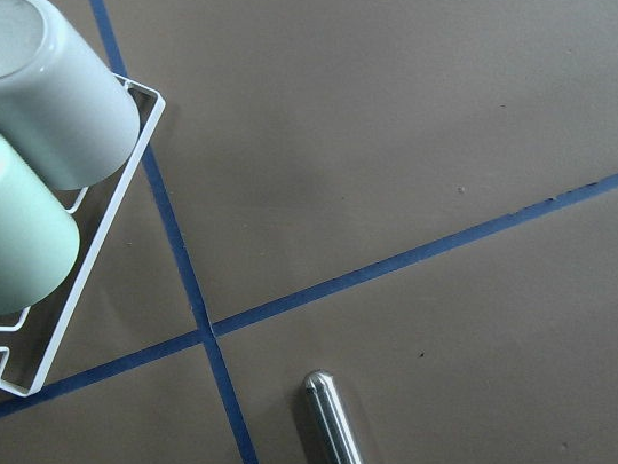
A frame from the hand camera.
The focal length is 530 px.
Q: distance camera the spot at pixel (523, 384)
Answer in cm.
A: ~37.0 cm.
Q: Looking at this photo, what's the depth of the spot at pixel (205, 99) (cm)?
A: ~39.4 cm.
Q: Find the depth of the spot at pixel (97, 259). Answer in cm.
A: ~37.7 cm.
Q: Does the spot at pixel (516, 284) sit beyond the 70 cm mark from the camera?
A: No.
Q: Is the spot at pixel (61, 343) nearer than 83 cm to the camera or not?
A: Yes.
Q: the spot at pixel (105, 73) further from lens than the spot at pixel (185, 400)
A: No.
Q: Measure how far the spot at pixel (61, 343) and the spot at pixel (205, 99) are from each other. Answer in cm.
A: ~20.2 cm.
